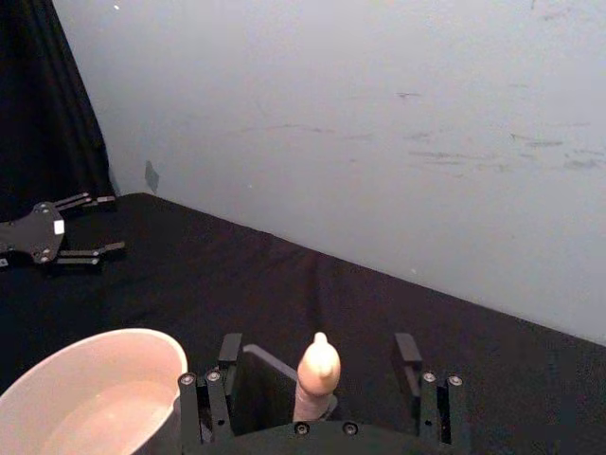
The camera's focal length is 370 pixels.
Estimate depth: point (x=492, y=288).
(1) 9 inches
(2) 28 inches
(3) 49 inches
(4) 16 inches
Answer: 4
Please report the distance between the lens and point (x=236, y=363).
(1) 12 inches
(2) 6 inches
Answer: 2
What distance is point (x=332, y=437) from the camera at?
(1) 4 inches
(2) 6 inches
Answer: 1
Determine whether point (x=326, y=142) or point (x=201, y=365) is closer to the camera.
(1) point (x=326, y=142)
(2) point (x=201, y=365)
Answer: 2
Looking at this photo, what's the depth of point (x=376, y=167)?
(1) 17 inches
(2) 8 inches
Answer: 1
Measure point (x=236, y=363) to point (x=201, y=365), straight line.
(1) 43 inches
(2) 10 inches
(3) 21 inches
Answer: 2
